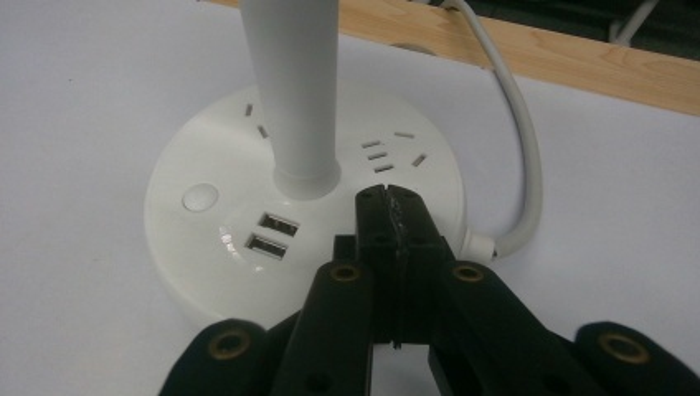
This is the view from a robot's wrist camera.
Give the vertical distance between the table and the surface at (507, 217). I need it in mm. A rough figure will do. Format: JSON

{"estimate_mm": 0}

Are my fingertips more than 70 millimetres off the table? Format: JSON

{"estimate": false}

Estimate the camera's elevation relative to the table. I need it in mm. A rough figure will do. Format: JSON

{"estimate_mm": 135}

